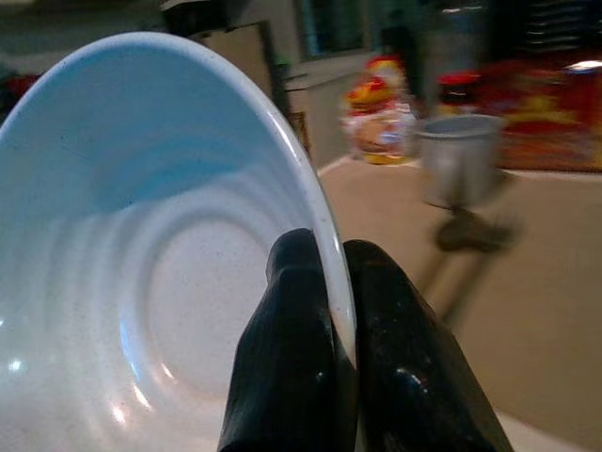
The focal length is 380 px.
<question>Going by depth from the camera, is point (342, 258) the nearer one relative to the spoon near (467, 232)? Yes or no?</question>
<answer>Yes</answer>
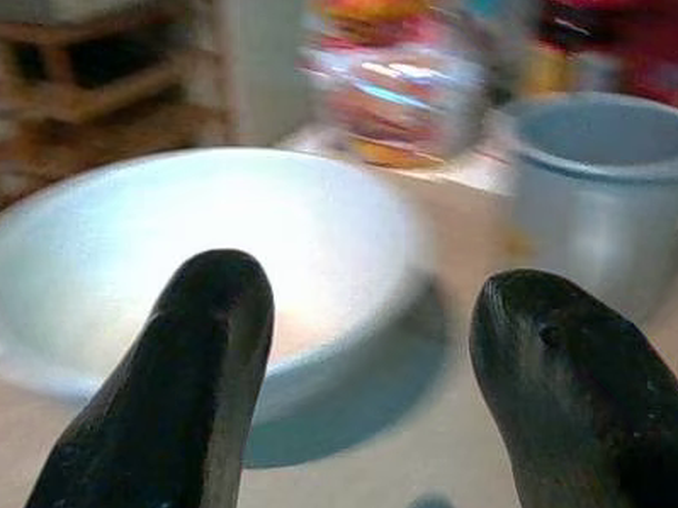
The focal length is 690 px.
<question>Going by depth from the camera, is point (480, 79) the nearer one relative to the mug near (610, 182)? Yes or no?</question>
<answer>No</answer>
